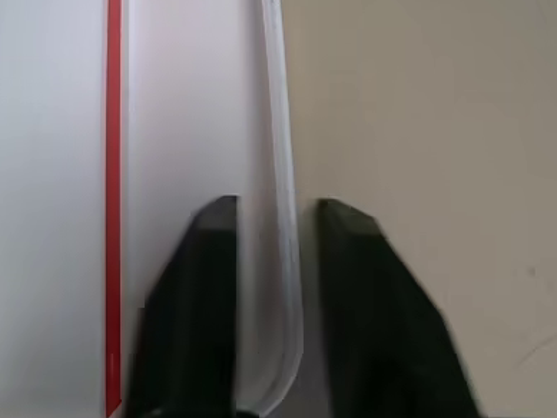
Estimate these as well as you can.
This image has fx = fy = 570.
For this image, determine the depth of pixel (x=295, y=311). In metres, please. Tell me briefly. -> The distance from the camera to pixel (x=295, y=311) is 0.113 m.
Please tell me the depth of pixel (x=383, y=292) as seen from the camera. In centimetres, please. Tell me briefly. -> The distance between the lens and pixel (x=383, y=292) is 9.1 cm.
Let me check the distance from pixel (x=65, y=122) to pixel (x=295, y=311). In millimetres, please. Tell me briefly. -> The distance of pixel (x=65, y=122) from pixel (x=295, y=311) is about 69 mm.
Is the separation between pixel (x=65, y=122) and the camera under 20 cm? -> Yes.
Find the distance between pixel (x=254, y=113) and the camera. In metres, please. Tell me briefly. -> Pixel (x=254, y=113) is at a depth of 0.132 m.
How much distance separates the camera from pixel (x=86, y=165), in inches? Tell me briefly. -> Pixel (x=86, y=165) is at a depth of 5.0 in.
